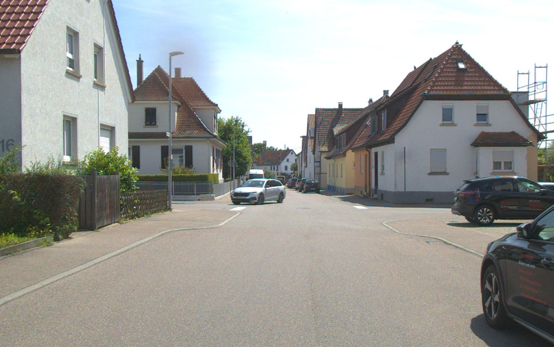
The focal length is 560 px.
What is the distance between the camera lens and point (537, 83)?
35.3 meters

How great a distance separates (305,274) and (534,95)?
1234 inches

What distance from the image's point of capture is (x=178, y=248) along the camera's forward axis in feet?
39.9

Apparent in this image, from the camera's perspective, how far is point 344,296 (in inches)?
289

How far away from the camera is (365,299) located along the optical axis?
7166 mm

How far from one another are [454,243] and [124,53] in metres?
14.9

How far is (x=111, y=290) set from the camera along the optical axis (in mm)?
7700

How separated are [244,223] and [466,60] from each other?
2200 cm

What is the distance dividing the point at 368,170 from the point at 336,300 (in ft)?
116

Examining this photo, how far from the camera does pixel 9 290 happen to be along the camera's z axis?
7402 millimetres

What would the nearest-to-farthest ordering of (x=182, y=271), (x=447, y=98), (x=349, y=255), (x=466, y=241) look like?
(x=182, y=271), (x=349, y=255), (x=466, y=241), (x=447, y=98)

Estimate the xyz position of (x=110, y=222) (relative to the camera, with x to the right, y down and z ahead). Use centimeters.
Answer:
(-470, 132, 1577)

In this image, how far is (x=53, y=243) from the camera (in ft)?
38.8

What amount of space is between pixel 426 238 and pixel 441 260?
467cm

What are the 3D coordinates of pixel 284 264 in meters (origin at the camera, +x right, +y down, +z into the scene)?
(0.13, 1.56, 10.01)

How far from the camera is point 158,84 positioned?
142 ft

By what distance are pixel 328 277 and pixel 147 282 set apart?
2837 mm

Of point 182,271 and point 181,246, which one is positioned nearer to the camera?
point 182,271

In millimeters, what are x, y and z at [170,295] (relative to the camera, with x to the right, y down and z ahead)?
(-1400, 1526, 7333)

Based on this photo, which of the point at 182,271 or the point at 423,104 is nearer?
the point at 182,271

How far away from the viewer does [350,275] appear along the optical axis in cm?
900

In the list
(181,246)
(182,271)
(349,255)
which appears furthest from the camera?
(181,246)

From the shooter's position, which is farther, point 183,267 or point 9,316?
point 183,267
